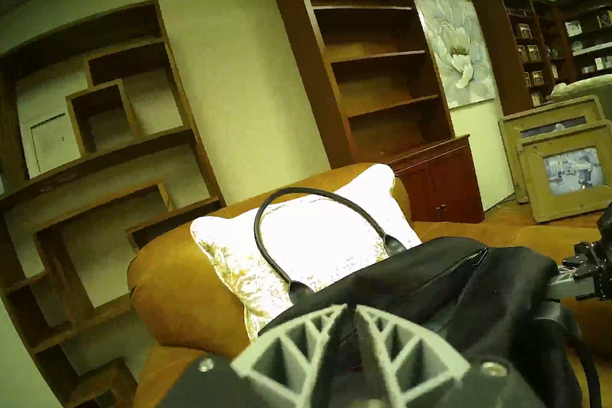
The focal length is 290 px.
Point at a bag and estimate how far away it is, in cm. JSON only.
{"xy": [477, 295], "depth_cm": 33.4}
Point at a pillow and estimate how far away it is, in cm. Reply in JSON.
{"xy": [315, 238], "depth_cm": 51.3}
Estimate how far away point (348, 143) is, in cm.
168.7
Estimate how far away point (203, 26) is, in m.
1.498
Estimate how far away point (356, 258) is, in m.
0.498
